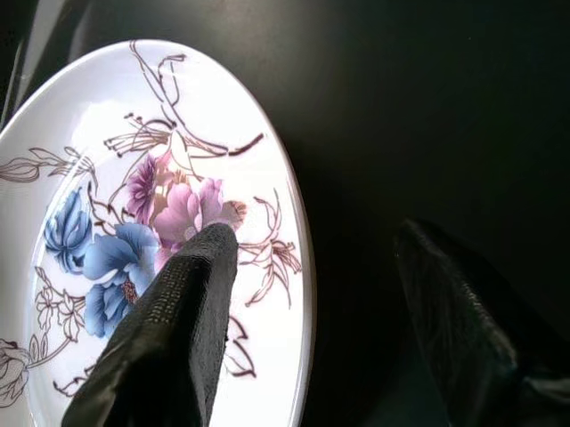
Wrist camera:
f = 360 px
<question>If I drew a straight line from the plate seen at (107,159) to pixel (348,177), how long would it be?</question>
<answer>12.0 centimeters</answer>
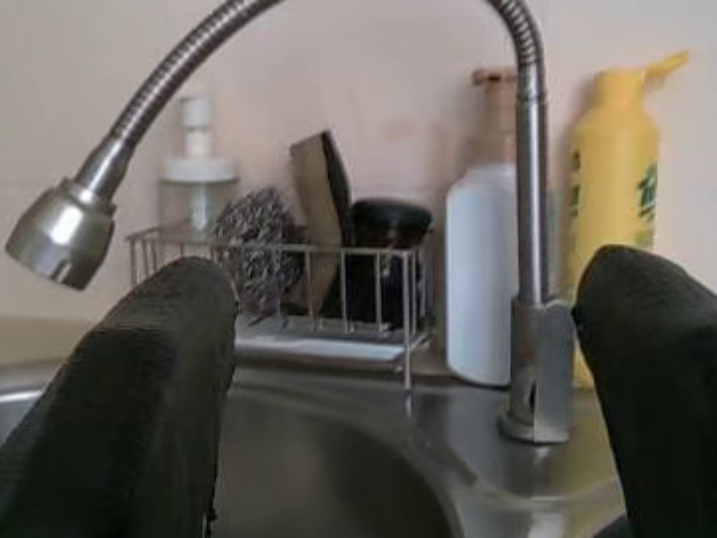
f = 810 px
<question>If I drew a straight line from the yellow detergent bottle seen at (614,185) to the white pump bottle seen at (485,265), how long would it be?</question>
<answer>8.5 centimeters</answer>
